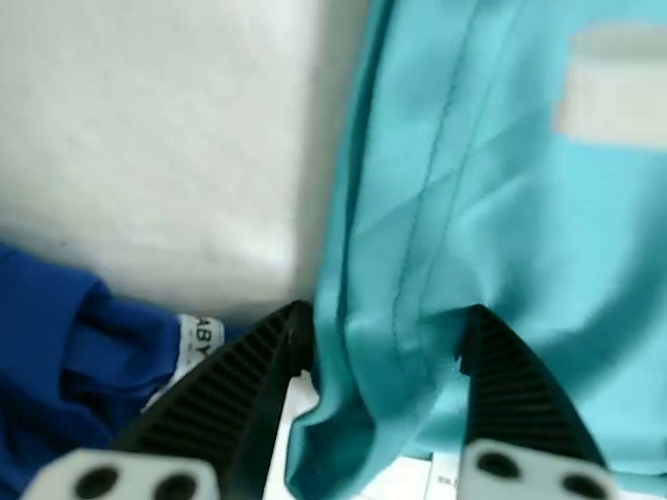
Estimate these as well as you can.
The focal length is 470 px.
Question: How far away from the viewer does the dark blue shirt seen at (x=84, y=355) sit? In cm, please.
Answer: Its depth is about 12.3 centimetres.

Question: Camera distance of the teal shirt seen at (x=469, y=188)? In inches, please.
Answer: Its depth is about 4.5 inches.

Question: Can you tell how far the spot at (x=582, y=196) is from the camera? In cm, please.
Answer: Depth: 11.5 centimetres.

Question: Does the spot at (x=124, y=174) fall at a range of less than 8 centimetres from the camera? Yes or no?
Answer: no

